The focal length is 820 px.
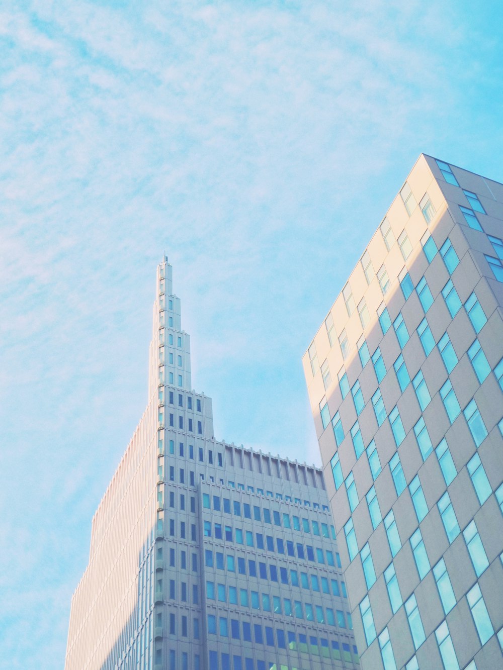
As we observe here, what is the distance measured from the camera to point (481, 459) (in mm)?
43812

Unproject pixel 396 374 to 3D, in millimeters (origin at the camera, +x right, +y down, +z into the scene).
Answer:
(9627, 2636, 54438)

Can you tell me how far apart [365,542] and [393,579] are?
14.3ft

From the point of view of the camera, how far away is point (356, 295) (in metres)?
63.0

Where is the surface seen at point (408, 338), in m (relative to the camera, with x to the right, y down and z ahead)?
(10.32, 0.20, 54.06)

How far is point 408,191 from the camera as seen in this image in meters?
58.8

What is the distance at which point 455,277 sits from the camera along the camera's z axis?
5041cm

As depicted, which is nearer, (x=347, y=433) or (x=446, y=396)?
(x=446, y=396)

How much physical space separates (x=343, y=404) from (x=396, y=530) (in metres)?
12.6

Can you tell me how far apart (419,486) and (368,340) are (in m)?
13.5

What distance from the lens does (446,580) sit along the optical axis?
44.3 m

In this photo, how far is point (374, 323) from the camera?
58969 mm

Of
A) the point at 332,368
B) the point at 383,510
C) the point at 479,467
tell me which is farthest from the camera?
the point at 332,368

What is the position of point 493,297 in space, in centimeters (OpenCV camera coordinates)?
(1375, -211, 4659)

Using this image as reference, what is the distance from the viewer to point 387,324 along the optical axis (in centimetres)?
5728

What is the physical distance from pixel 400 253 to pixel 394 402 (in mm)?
10959

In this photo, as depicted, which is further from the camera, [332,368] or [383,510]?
[332,368]

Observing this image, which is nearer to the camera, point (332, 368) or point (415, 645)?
point (415, 645)

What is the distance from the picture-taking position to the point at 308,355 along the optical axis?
2717 inches

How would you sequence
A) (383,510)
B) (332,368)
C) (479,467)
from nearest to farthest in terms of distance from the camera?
(479,467)
(383,510)
(332,368)

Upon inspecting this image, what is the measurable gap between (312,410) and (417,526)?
18.9 metres

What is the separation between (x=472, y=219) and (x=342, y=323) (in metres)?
14.5

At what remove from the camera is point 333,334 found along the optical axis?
6525 centimetres
